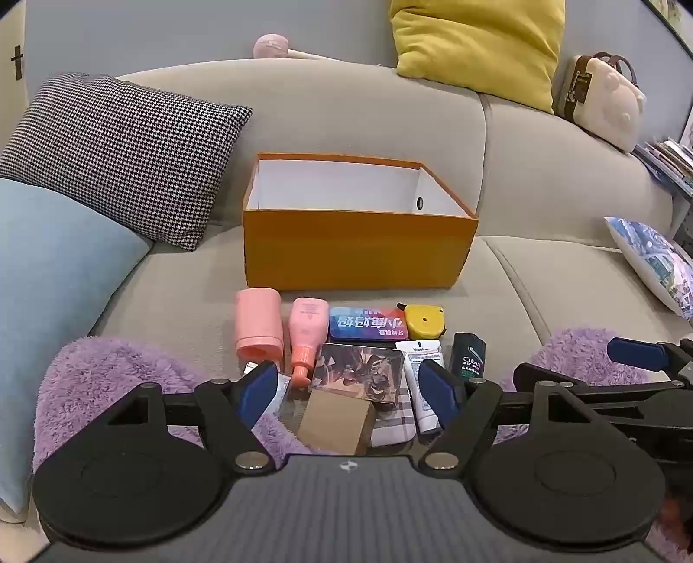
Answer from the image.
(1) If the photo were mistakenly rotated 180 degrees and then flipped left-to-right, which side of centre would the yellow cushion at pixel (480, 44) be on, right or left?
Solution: right
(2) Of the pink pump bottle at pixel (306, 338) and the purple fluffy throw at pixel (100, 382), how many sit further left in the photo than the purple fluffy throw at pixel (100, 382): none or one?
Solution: none
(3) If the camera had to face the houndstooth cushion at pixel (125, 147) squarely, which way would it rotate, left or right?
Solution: left
